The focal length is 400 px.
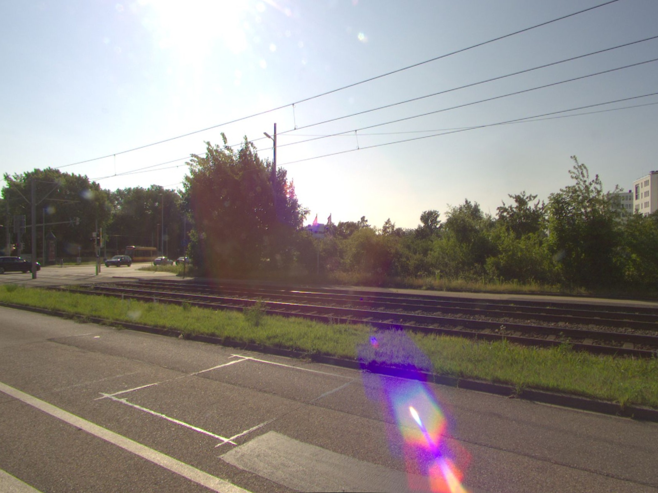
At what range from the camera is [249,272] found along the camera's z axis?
1266 inches

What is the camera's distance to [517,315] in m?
10.9

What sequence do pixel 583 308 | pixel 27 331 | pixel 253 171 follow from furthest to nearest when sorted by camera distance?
pixel 253 171 → pixel 583 308 → pixel 27 331

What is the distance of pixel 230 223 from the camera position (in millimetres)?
32344

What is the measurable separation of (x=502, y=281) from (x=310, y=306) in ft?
39.9

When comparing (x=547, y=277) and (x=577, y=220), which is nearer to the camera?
(x=577, y=220)

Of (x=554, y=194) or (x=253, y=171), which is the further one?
(x=253, y=171)

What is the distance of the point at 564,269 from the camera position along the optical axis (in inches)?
725

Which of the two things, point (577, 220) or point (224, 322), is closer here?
point (224, 322)

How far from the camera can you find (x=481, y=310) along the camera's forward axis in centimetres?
1282

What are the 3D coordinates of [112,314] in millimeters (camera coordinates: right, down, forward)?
(-5343, 1617, 10063)

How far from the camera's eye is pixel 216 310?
36.4 feet

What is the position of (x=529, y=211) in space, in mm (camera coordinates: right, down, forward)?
(19139, -3175, 38146)

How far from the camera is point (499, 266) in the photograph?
21.0m

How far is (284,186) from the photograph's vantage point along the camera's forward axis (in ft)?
104

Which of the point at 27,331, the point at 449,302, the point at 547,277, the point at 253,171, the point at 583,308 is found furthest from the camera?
the point at 253,171

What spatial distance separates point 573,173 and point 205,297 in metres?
16.6

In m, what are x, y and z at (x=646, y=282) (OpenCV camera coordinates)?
(13.16, 1.43, 16.42)

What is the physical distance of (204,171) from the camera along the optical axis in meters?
32.4

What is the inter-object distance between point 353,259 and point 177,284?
10820mm

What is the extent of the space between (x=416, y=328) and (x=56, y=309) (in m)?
9.76

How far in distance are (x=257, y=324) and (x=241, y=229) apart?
22924 millimetres

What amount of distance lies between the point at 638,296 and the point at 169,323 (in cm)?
1740
